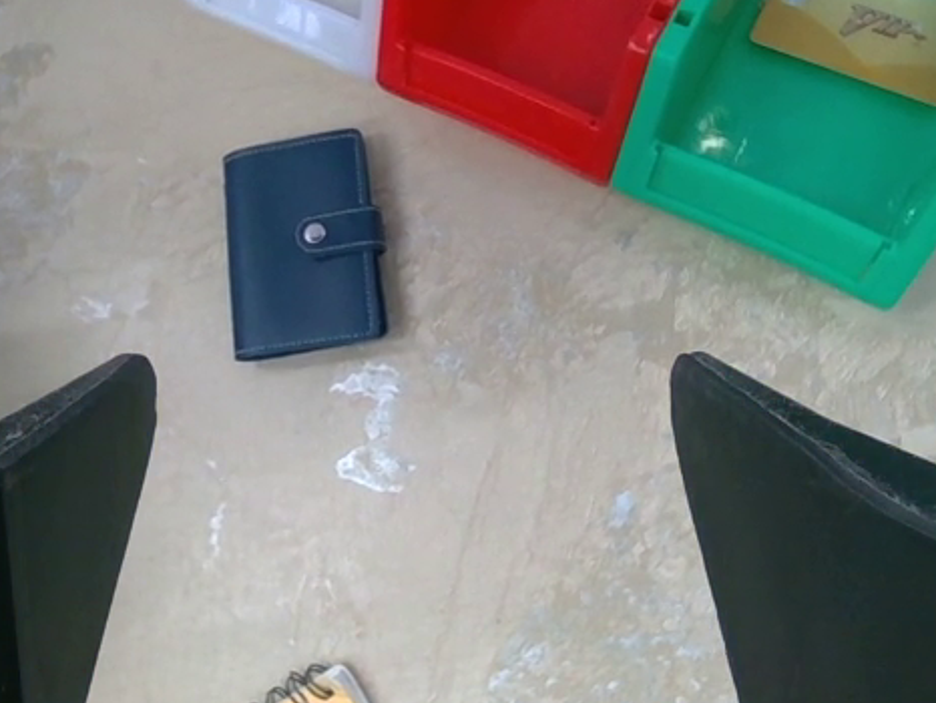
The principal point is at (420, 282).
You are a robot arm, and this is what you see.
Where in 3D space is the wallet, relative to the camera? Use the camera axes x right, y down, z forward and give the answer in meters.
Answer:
-0.053, -0.023, 0.409
